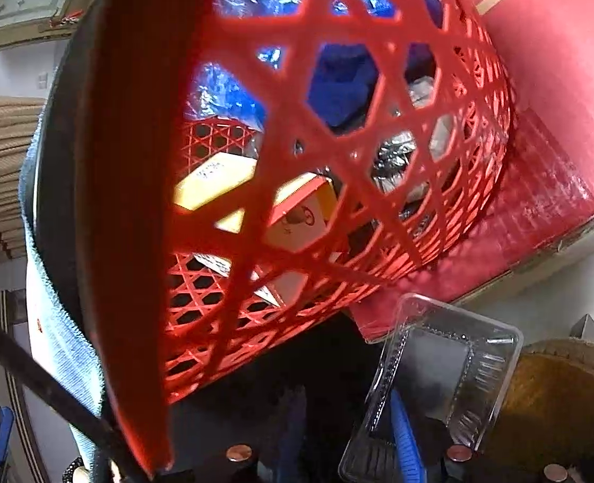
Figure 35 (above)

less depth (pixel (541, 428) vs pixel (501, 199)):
pixel (541, 428)
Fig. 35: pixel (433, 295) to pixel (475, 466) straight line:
10.9 cm
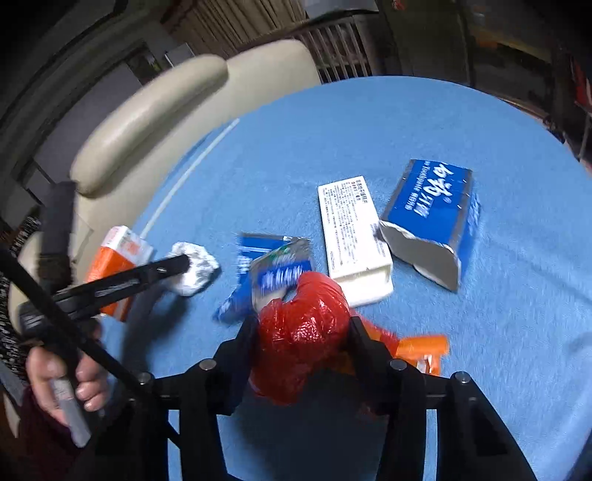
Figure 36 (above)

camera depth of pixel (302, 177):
22.1 cm
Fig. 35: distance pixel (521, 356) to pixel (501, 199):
7.5 cm
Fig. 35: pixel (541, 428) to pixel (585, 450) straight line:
2.5 cm
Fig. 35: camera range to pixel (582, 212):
9.8 cm
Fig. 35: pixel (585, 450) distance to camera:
6.7 cm
